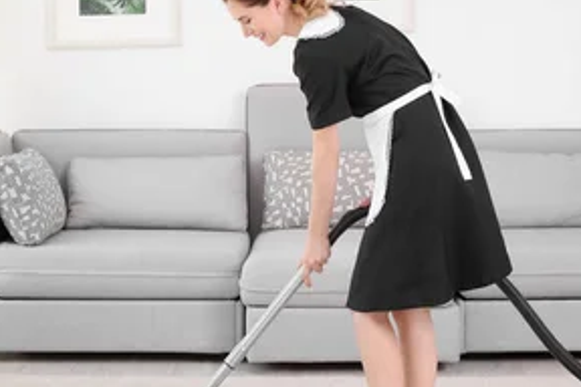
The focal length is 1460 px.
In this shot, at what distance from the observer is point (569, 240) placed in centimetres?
497

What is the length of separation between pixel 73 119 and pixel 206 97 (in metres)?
0.53

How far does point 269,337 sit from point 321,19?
1.68 metres

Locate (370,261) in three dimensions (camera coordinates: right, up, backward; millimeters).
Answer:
(184, -156, -3374)

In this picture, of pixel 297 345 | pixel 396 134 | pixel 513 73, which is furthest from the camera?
pixel 513 73

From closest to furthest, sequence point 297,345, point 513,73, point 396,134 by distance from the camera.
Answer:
point 396,134 < point 297,345 < point 513,73

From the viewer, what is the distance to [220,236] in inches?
202

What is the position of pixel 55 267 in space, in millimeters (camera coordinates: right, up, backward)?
(-794, -248, -4925)

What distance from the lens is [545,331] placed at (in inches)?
131

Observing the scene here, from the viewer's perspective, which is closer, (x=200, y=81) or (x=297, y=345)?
(x=297, y=345)

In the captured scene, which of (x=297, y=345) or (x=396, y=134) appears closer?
(x=396, y=134)

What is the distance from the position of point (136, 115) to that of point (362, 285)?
2.54 meters

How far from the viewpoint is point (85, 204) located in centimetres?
532

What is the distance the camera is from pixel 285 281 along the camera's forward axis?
15.6 feet

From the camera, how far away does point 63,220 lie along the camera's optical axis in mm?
5273

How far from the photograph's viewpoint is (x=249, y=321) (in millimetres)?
4853

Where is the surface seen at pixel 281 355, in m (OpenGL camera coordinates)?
(-0.03, -0.53, -4.78)

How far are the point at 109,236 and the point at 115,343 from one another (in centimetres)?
39

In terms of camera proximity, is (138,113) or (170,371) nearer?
(170,371)

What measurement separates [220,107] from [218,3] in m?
0.41

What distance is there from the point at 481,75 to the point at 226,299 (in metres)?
1.47

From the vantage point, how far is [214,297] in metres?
4.92

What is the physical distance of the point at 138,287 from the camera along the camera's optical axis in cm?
492
